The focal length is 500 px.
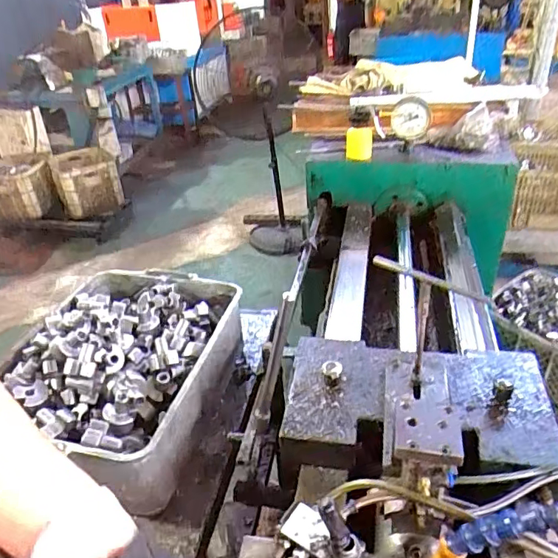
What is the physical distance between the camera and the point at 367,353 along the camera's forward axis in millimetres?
728

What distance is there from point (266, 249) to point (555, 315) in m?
1.48

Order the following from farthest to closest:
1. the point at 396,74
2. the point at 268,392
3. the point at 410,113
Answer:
the point at 396,74
the point at 410,113
the point at 268,392

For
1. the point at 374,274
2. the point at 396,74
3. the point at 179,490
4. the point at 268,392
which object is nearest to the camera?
the point at 268,392

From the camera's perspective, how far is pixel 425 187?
1.23 meters

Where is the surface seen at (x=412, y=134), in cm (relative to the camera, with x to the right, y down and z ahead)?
(33.5, -36.3, 125.6)

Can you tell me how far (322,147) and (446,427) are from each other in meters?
1.03

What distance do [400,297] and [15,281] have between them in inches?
86.59

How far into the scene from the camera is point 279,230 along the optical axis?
2.66 metres

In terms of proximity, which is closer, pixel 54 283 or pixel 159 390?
pixel 159 390

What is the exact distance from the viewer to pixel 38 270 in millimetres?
2488

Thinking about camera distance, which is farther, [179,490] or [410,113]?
[410,113]

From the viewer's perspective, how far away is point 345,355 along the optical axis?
72.3 cm

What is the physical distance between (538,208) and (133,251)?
2082 mm

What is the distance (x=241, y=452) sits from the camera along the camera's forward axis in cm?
63.7

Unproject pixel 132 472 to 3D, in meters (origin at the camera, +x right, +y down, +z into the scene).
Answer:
(-0.181, 0.239, 0.616)

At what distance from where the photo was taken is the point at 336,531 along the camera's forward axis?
431 millimetres

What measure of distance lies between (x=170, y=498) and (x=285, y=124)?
6.881 ft

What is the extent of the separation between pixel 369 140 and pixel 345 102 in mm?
244

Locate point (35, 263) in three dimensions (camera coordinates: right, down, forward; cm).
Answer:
(-128.6, -8.4, 263.7)

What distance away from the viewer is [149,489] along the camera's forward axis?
2.115 feet

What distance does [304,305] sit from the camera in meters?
1.44

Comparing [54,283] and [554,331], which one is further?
[54,283]
